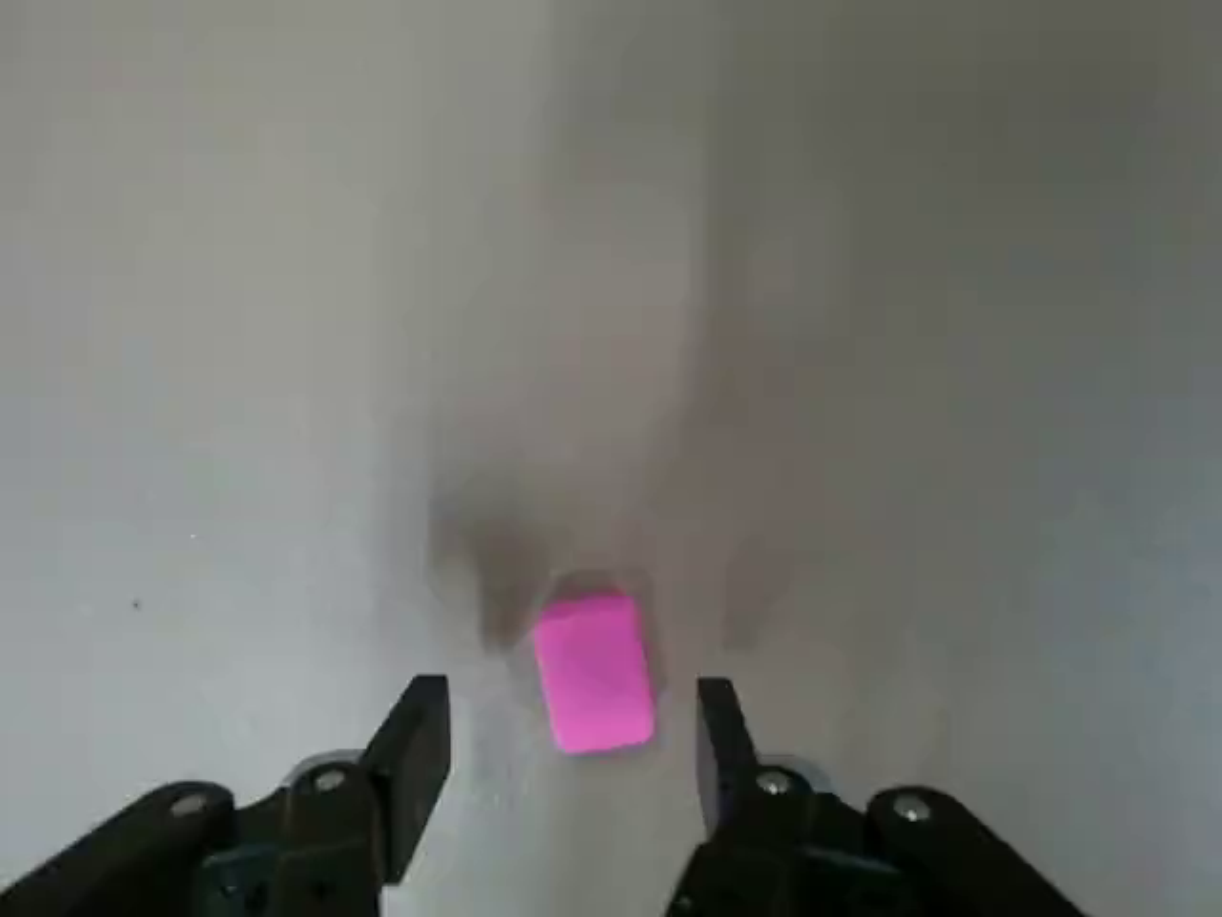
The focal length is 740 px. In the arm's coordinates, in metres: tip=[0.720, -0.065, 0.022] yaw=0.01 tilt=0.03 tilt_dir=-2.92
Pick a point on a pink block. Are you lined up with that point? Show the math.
Pink block: pixel (587, 639)
Where the gripper would land: (580, 686)
Offset right in the picture ~ 0.002 m
Offset up in the picture ~ 0.011 m
Picture right, in the arm's axes = (cos(yaw), sin(yaw)) = (cos(0.01), sin(0.01)) = (1.000, 0.010)
Picture up, in the arm's axes = (-sin(yaw), cos(yaw)) = (-0.010, 1.000)
Move = offset right * picture right + offset up * picture up = 0.002 * (1.000, 0.010) + 0.011 * (-0.010, 1.000) = (0.002, 0.011) m
Target = tip + move = (0.720, -0.065) + (0.002, 0.011) = (0.722, -0.054) m
Length of the move = sqrt(0.002**2 + 0.011**2) = 0.011 m
Lined up (within 0.02 m)? 0.011 < 0.02, so yes
